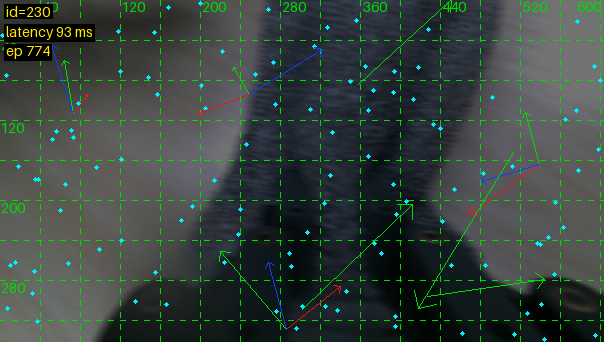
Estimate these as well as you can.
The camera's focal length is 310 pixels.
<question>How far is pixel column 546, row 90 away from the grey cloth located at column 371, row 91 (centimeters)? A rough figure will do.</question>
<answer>9 cm</answer>
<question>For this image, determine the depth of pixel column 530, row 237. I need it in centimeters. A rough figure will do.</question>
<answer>11 cm</answer>
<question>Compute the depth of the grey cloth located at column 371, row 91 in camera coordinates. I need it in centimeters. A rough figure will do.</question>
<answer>9 cm</answer>
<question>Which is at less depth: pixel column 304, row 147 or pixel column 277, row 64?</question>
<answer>Pixel column 304, row 147</answer>
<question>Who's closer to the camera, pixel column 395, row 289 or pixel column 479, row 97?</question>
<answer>Pixel column 395, row 289</answer>
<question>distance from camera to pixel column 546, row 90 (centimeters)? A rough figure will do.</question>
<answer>13 cm</answer>
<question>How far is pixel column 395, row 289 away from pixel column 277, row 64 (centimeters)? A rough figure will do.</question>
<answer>8 cm</answer>
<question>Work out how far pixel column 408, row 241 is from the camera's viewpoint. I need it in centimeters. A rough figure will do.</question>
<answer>7 cm</answer>
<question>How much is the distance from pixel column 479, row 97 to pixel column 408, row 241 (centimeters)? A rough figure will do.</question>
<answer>9 cm</answer>
